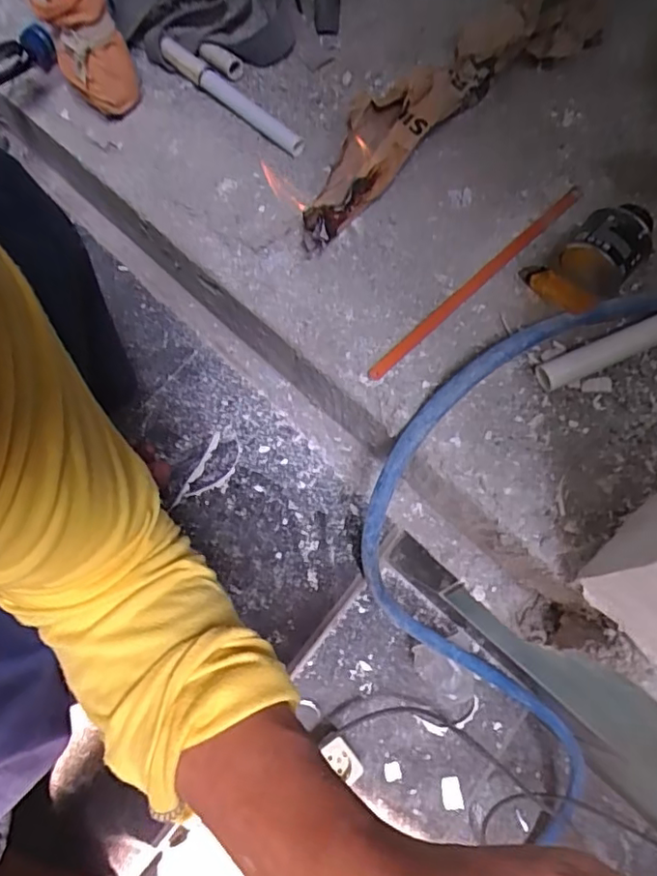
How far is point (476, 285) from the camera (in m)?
0.555
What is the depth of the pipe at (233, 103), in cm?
62.7
